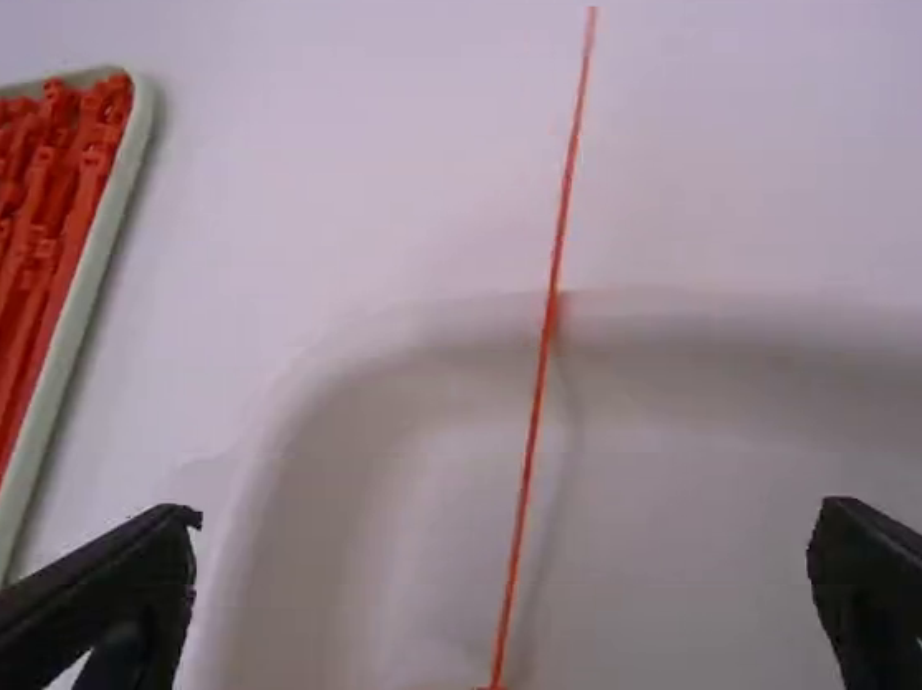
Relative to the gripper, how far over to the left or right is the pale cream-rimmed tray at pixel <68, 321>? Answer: Best guess: 6 in left.
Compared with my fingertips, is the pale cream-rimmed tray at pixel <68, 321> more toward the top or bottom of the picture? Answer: The pale cream-rimmed tray at pixel <68, 321> is nearer the top of the picture than the fingertips.
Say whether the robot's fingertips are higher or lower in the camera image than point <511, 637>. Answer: In the camera image, the robot's fingertips appear higher than point <511, 637>.
